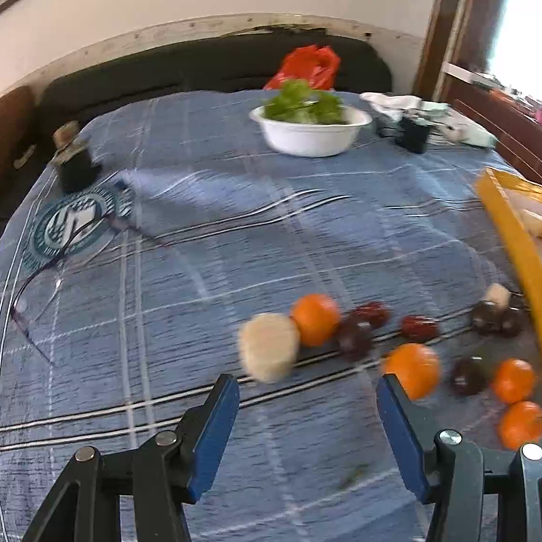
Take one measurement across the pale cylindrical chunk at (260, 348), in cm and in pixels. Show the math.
Real span ≈ 3.4 cm
Opposite edges: (238, 348), (298, 348)
Apparent span = 298 - 238 = 60 px
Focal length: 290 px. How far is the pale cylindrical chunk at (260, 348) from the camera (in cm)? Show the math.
Depth = focal length * real span / apparent span = 290 * 3.4 / 60 = 16.4 cm
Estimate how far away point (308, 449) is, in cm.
15.7
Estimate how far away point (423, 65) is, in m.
1.158
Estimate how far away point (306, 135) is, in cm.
29.9
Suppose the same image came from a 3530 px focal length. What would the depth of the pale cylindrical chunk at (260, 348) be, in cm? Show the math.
Depth = focal length * real span / apparent span = 3530 * 3.4 / 60 = 200.0 cm
